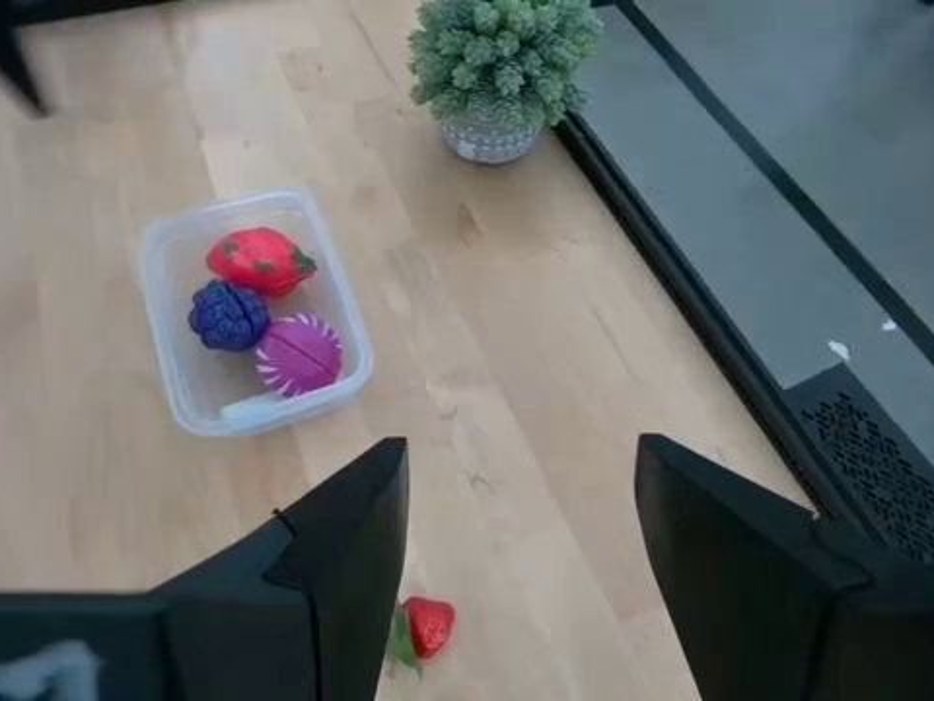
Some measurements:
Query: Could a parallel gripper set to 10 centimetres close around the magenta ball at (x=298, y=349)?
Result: yes
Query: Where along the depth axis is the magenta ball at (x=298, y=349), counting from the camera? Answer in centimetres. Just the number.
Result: 39
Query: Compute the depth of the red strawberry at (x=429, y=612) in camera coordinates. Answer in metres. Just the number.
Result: 0.35
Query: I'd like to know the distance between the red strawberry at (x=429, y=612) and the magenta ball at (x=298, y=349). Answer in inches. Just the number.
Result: 7
